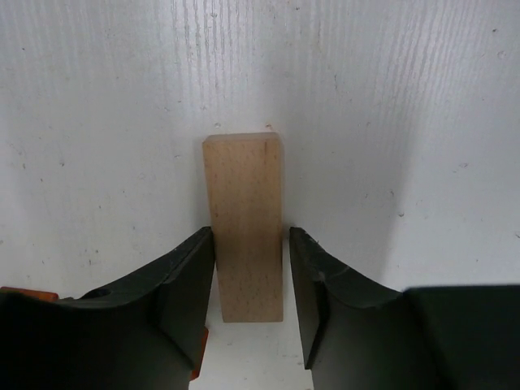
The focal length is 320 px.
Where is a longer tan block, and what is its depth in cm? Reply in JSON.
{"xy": [242, 162], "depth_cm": 12.5}
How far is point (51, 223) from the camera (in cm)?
14.9
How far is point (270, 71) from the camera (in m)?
0.123
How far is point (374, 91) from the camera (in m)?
0.126
